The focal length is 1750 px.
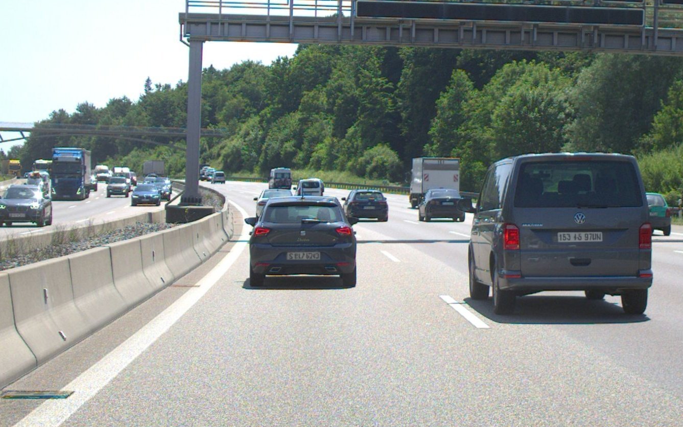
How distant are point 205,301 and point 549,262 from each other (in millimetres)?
5995

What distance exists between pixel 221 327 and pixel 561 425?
28.1 ft

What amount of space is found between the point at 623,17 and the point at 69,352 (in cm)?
4036

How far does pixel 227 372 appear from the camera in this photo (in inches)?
580

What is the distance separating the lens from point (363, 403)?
12557 millimetres

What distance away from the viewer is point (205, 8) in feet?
180

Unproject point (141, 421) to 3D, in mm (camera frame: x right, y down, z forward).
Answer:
(-1341, 1379, 11718)

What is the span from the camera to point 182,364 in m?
15.2

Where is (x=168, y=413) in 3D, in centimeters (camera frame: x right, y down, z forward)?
(-118, 136, 1196)

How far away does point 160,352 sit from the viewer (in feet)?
53.6

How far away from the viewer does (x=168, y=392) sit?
521 inches

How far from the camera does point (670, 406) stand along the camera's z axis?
12.5 metres

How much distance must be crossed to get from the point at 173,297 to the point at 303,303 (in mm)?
2130

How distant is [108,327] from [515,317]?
17.0 feet

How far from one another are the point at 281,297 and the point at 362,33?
3063 centimetres

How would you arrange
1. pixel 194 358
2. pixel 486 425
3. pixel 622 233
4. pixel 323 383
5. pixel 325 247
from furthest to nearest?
1. pixel 325 247
2. pixel 622 233
3. pixel 194 358
4. pixel 323 383
5. pixel 486 425

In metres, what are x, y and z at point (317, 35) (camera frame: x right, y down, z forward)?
(-0.75, -5.51, 54.51)

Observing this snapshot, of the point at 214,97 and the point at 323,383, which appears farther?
the point at 214,97

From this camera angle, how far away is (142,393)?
13.2 metres

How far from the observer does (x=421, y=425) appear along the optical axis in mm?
11414

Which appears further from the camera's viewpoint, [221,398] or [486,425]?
[221,398]

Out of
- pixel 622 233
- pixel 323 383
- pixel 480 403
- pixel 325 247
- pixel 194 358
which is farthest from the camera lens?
pixel 325 247
